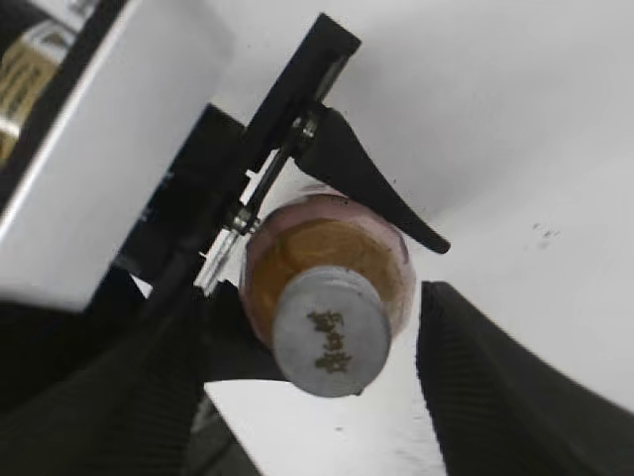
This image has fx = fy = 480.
* **measured fingertip distance to the bottle at (x=327, y=283):** 1.0 cm
* **the grey cap lateral offset:** 0.4 cm to the right
